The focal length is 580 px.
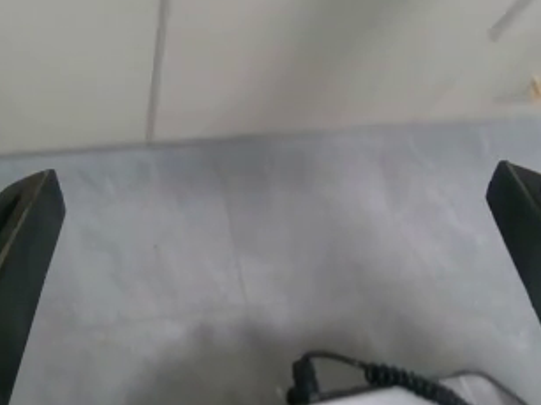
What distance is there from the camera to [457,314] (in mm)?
883

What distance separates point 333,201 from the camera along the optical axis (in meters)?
0.881

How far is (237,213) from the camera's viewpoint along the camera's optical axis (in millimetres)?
830

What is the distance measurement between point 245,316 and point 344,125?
0.974 ft

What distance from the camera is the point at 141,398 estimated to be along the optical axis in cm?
73.2

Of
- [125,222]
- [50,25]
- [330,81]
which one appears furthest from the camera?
[125,222]

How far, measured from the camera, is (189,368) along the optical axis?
757mm

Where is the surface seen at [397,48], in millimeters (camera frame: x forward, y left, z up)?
(624, -135, 167)

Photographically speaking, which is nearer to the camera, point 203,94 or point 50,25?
point 50,25

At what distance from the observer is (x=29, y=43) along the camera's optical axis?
1.543 feet

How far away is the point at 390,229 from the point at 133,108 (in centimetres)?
46.2

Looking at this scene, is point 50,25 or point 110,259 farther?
point 110,259

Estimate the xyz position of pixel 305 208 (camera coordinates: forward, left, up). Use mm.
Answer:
(864, -50, -10)

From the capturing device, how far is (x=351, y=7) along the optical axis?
1.763 ft

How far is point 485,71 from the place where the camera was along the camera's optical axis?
72.9 cm

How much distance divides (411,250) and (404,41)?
1.241ft

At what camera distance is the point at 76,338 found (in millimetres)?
724

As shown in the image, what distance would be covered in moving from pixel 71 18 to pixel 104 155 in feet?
1.184

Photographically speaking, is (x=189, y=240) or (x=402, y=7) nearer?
(x=402, y=7)

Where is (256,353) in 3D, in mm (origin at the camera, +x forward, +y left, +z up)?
(785, 22, -210)

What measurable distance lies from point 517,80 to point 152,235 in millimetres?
537

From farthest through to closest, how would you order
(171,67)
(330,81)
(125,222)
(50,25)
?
(125,222)
(330,81)
(171,67)
(50,25)

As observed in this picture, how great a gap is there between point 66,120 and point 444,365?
2.097 feet
